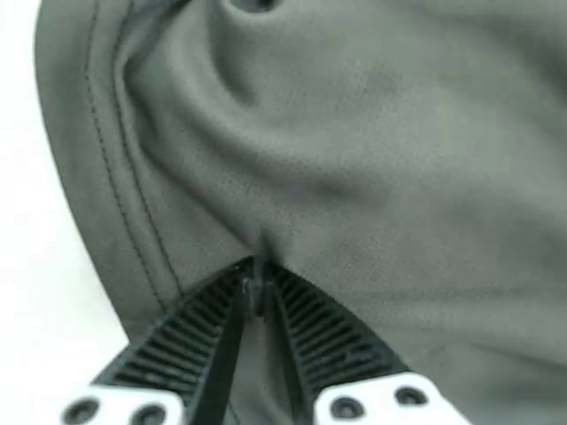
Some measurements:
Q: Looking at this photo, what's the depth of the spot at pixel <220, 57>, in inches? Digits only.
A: 4.4
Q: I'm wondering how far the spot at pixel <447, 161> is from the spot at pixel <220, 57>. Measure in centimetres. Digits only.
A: 7.1
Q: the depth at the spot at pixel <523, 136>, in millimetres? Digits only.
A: 119
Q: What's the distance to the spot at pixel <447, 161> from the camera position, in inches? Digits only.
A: 4.5
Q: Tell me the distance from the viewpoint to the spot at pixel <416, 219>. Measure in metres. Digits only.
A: 0.121
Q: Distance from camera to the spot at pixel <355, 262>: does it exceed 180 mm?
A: no
